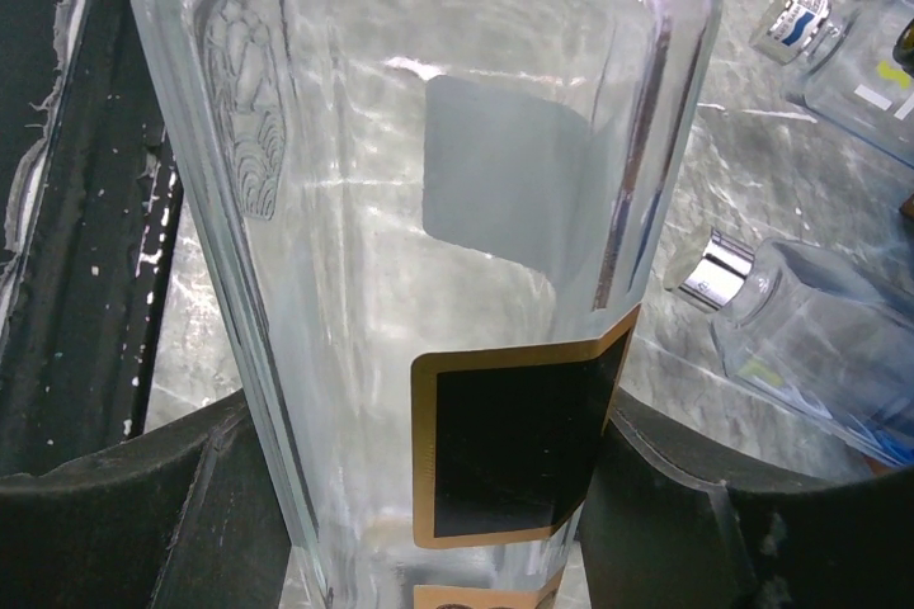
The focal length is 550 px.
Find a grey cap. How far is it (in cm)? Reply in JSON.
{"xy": [708, 267], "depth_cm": 22.7}
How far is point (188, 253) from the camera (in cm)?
27.8
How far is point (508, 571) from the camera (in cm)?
10.5
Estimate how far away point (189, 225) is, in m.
0.282
